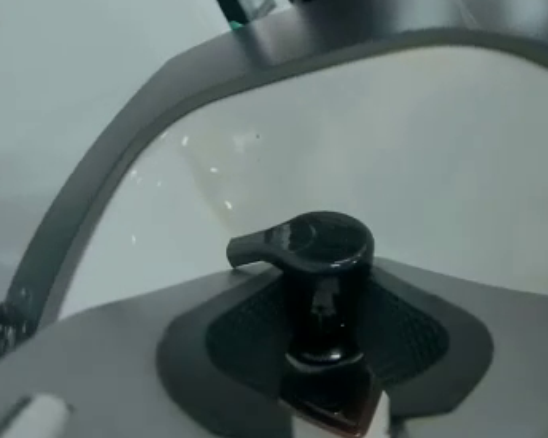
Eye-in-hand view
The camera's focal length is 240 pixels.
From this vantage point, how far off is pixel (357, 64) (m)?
Looks like 0.126 m.
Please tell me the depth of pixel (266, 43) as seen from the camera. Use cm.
18.8 cm, roughly.
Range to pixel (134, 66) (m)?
0.280 m, roughly.
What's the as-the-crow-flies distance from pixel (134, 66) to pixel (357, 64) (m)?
Just about 0.319 m.
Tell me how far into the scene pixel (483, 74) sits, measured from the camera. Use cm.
Estimated at 8.7 cm.
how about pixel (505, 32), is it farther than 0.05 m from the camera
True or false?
True.
